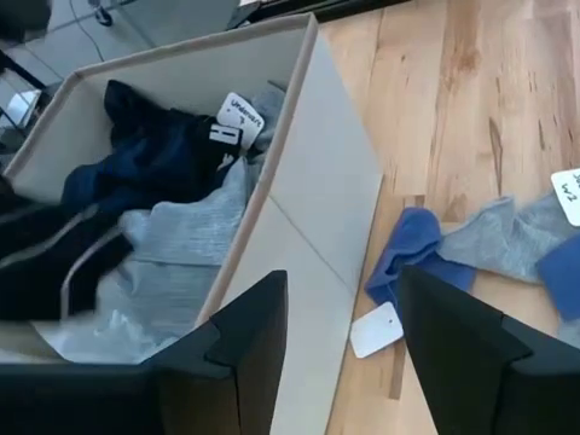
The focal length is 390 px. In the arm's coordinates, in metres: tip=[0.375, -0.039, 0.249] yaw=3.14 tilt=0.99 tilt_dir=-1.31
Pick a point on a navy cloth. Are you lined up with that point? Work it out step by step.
Navy cloth: at (415, 239)
Spot straight below the gripper: (444, 413)
Offset right in the image ≈ 0.003 m
Offset up in the image ≈ 0.139 m
Image right, in the arm's axes = (cos(yaw), sin(yaw)) = (cos(3.14), sin(3.14)) = (-1.000, 0.002)
Image up, in the arm's axes = (-sin(yaw), cos(yaw)) = (-0.002, -1.000)
Move = offset right · image right + offset up · image up = 0.003 · (-1.000, 0.002) + 0.139 · (-0.002, -1.000) = (-0.003, -0.139) m
New position = tip + move = (0.375, -0.039) + (-0.003, -0.139) = (0.372, -0.178) m
Length of the move = √((-0.003)² + (-0.139)²) = 0.139 m
Lined up (within 0.02 m)? 0.139 ≥ 0.02, so no
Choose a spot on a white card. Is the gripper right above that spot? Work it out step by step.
White card: at (237, 115)
Spot straight below the gripper: (444, 413)
Offset right in the image ≈ -0.118 m
Offset up in the image ≈ 0.225 m
Image right, in the arm's axes = (cos(yaw), sin(yaw)) = (cos(3.14), sin(3.14)) = (-1.000, 0.002)
Image up, in the arm's axes = (-sin(yaw), cos(yaw)) = (-0.002, -1.000)
Move = offset right · image right + offset up · image up = -0.118 · (-1.000, 0.002) + 0.225 · (-0.002, -1.000) = (0.118, -0.225) m
New position = tip + move = (0.375, -0.039) + (0.118, -0.225) = (0.493, -0.264) m
Length of the move = √(0.118² + (-0.225)²) = 0.254 m
Lined up (within 0.02 m)? 0.254 ≥ 0.02, so no
